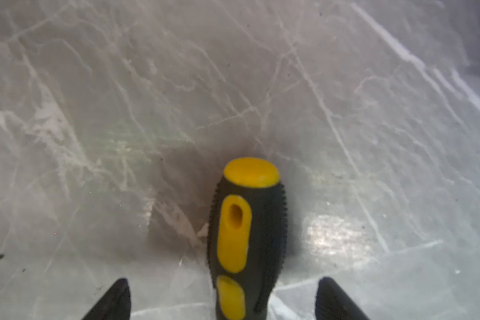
In the wrist camera image, the vertical offset of the screwdriver at pixel column 247, row 236 from the gripper's pointing line is 2.4cm up.
The sideways correction needed to align the end effector with the screwdriver at pixel column 247, row 236 is 0.7cm right.
